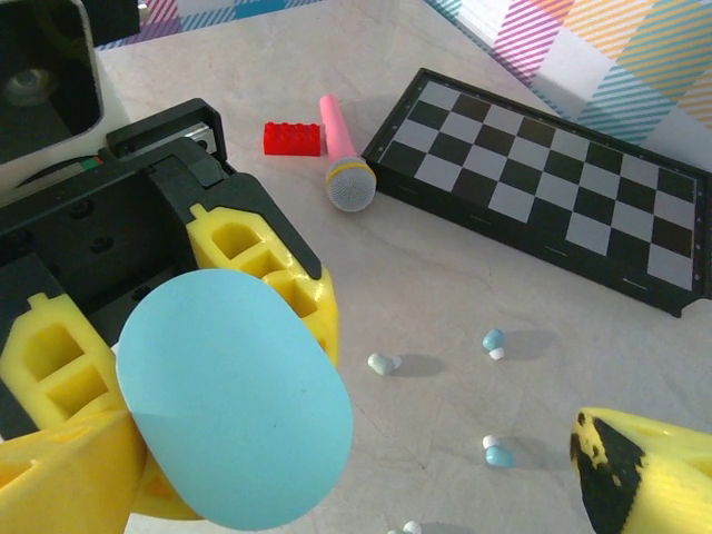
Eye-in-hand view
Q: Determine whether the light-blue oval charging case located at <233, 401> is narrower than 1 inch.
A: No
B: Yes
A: A
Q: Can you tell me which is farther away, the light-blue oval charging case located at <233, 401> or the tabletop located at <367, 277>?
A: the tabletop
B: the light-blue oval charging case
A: A
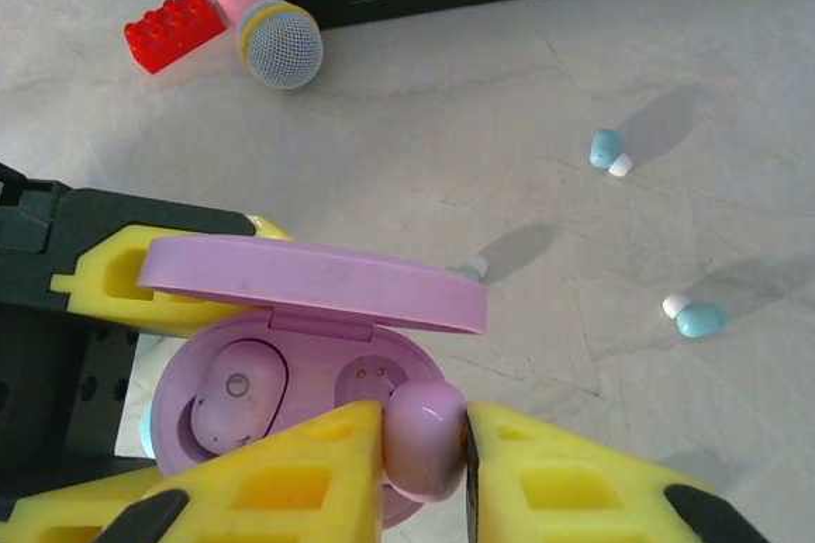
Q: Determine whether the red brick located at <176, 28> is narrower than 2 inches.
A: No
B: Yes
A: B
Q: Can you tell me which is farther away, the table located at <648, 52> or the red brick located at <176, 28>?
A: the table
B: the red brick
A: B
